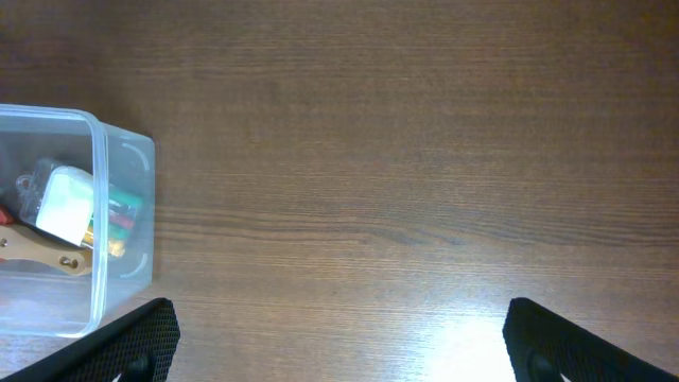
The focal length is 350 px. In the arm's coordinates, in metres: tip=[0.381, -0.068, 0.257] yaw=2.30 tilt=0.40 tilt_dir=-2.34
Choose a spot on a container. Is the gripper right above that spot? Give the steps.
Container: pixel (55, 302)
Going straight down, the gripper lands at: (344, 216)
Gap right in the image ≈ -0.324 m
Gap up in the image ≈ -0.102 m
Image right, in the arm's axes = (cos(yaw), sin(yaw)) = (cos(2.30), sin(2.30)) = (-0.666, 0.746)
Image up, in the arm's axes = (-sin(yaw), cos(yaw)) = (-0.746, -0.666)
Move = gap right * image right + gap up * image up = -0.324 * (-0.666, 0.746) + (-0.102) * (-0.746, -0.666) = (0.292, -0.174) m
Target = tip + move = (0.381, -0.068) + (0.292, -0.174) = (0.673, -0.242) m
Length of the move = sqrt(0.292^2 + (-0.174)^2) = 0.340 m
Lined up (within 0.02 m)? 0.340 >= 0.02, so no
